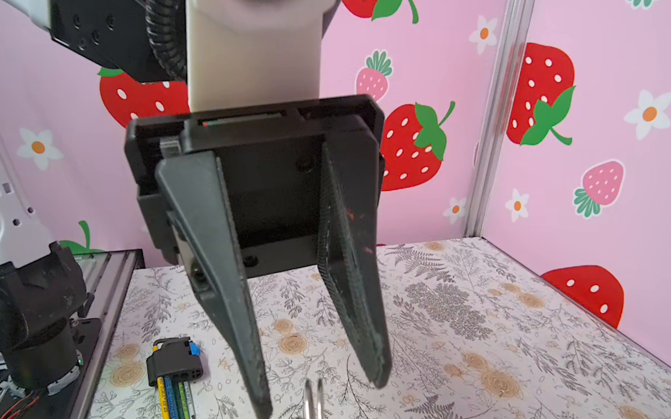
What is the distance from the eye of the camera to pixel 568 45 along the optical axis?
2.242 feet

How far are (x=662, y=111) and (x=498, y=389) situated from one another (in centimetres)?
42.5

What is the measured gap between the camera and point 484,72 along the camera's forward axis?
0.793 meters

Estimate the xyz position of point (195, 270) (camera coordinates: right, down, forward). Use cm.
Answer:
(-5.7, 2.3, 15.0)

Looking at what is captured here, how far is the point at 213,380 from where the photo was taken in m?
0.432

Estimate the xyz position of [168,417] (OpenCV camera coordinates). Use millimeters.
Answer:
(-172, 201, 368)

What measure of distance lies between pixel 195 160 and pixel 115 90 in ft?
1.967

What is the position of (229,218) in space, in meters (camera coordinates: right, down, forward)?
(-0.034, 0.003, 0.120)

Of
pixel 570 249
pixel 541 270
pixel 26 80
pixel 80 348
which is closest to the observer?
pixel 80 348

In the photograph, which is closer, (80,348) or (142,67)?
(142,67)

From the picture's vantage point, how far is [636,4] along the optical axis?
0.582 m

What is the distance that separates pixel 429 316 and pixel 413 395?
6.27 inches

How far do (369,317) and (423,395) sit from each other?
0.377m

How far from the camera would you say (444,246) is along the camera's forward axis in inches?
31.70

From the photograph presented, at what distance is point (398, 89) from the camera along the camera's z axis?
0.756 m

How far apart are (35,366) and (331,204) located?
41.7cm

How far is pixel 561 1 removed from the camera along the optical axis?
0.695 metres

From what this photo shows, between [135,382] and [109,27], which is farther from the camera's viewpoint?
[135,382]

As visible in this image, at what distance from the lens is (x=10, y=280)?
33.3 cm

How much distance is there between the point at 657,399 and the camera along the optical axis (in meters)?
0.449

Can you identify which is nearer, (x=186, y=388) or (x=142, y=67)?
(x=142, y=67)

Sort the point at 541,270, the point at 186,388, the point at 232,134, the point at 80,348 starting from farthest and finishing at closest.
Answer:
the point at 541,270, the point at 80,348, the point at 186,388, the point at 232,134

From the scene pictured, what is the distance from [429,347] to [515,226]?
39.9 centimetres
